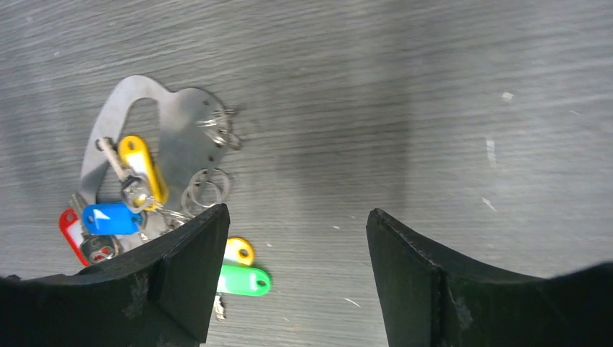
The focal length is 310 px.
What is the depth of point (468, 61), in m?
0.135
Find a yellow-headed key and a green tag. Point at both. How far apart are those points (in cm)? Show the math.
Yellow-headed key: at (134, 155), depth ≈ 19.7 cm
Green tag: at (243, 281), depth ≈ 20.1 cm
Gap in the image plane ≈ 10.6 cm
Depth gap = 20.1 - 19.7 = 0.4 cm
Total distance = sqrt(gap in the image plane^2 + depth gap^2) = sqrt(10.6^2 + 0.4^2) = 10.6 cm
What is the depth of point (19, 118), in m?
0.218
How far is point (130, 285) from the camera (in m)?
0.066
